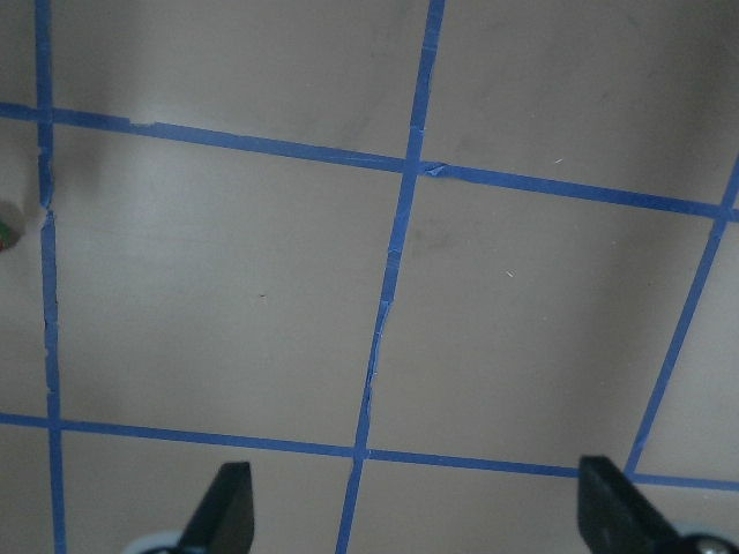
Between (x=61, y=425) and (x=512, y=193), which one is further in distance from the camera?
(x=61, y=425)

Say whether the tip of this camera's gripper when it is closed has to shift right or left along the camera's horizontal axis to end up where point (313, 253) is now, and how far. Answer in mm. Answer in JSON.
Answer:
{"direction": "left", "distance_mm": 54}

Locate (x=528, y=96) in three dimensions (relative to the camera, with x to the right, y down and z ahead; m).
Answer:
(0.105, -0.122, 0.359)

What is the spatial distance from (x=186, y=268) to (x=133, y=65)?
0.137 metres

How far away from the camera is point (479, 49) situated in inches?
13.68

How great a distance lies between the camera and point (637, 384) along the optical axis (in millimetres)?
436

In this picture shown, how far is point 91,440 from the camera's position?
0.426 metres

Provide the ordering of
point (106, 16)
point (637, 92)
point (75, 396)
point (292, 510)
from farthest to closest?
point (292, 510)
point (75, 396)
point (637, 92)
point (106, 16)

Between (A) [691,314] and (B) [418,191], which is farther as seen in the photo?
(A) [691,314]

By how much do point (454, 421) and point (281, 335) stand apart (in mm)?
158

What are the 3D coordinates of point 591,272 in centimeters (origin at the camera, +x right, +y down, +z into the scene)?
(16.5, -0.5, 40.2)

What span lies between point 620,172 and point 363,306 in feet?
0.680

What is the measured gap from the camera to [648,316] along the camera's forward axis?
41.6 centimetres

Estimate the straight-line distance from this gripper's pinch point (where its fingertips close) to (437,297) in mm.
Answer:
248

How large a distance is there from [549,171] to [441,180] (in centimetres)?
7.6

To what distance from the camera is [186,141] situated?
35.6cm

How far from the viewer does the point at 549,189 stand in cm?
38.0

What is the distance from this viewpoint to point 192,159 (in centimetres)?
36.1

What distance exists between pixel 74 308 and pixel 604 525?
1.245 feet

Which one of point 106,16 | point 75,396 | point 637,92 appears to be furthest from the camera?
point 75,396

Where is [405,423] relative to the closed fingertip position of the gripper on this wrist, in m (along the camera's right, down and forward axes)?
(0.016, 0.060, 0.276)

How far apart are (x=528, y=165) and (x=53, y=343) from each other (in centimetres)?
36.9

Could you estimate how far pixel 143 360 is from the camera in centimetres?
40.6

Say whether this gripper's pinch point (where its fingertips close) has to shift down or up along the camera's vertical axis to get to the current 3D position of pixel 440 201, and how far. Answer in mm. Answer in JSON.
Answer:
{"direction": "up", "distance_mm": 113}

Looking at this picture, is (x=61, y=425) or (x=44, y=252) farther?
(x=61, y=425)

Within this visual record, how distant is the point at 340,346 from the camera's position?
411 mm

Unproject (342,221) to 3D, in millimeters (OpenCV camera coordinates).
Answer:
(-20, -41, 380)
